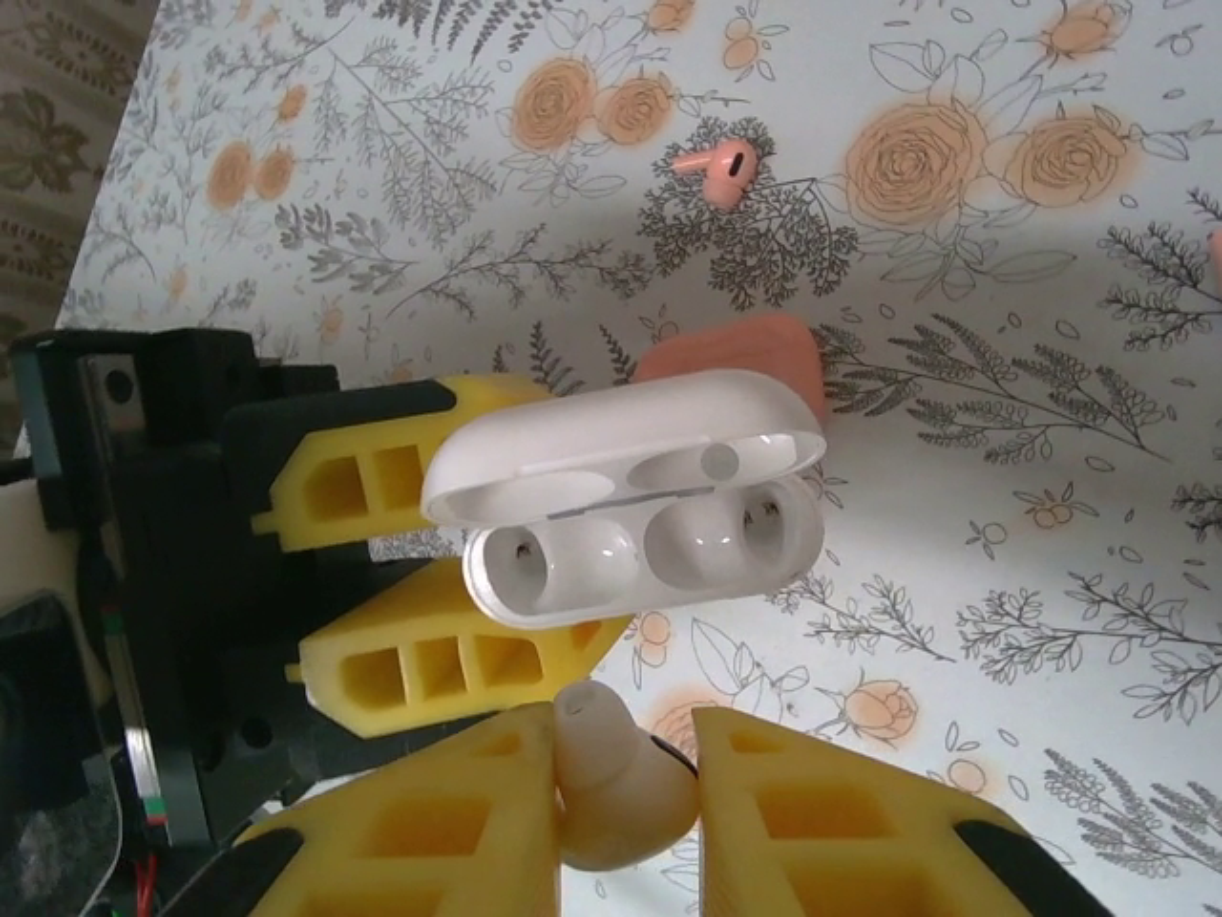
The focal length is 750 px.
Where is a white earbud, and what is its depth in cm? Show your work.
Location: (615, 788)
Edge pixels: (621, 699), (632, 865)
Size in the image = sqrt((632 - 621)**2 + (865 - 699)**2) = 166 px
Physical size ~ 1.8 cm
Depth = focal length * physical size / size in the image = 750 * 1.8 / 166 = 8.1 cm
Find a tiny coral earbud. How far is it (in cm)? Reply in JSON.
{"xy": [716, 169], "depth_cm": 24.4}
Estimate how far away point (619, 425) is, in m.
0.104
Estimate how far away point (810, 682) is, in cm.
21.7
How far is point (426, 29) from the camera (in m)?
0.346
